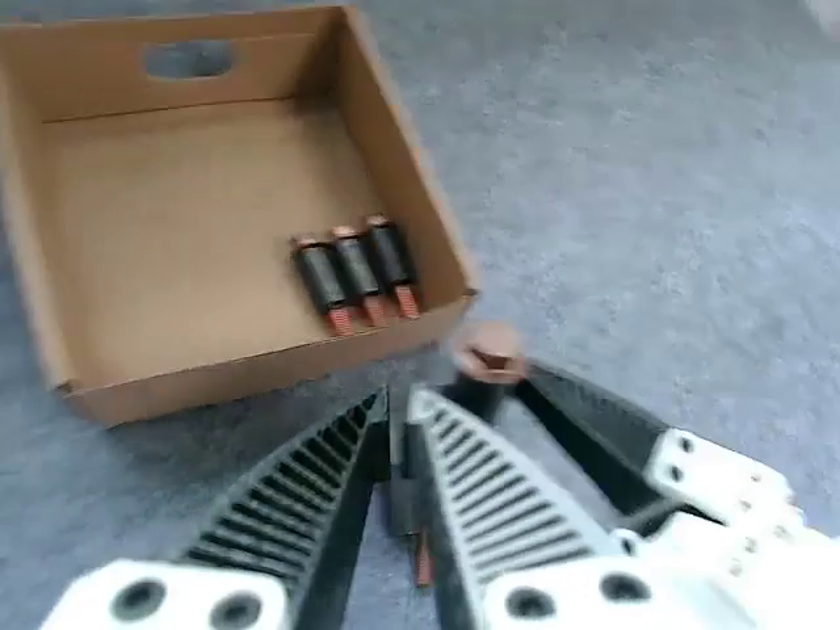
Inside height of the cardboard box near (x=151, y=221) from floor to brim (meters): 0.062m
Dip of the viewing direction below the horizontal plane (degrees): 62 deg
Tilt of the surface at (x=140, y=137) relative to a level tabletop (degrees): 2 deg
